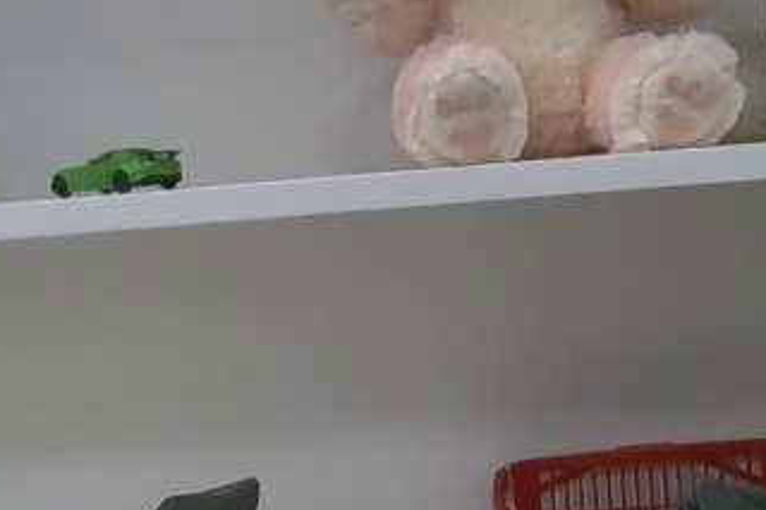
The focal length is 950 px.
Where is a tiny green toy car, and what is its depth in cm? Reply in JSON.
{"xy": [123, 171], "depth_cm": 51.6}
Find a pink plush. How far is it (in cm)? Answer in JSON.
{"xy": [537, 15], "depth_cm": 55.3}
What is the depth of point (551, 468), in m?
0.73
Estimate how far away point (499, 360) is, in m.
0.73
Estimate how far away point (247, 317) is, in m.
0.73
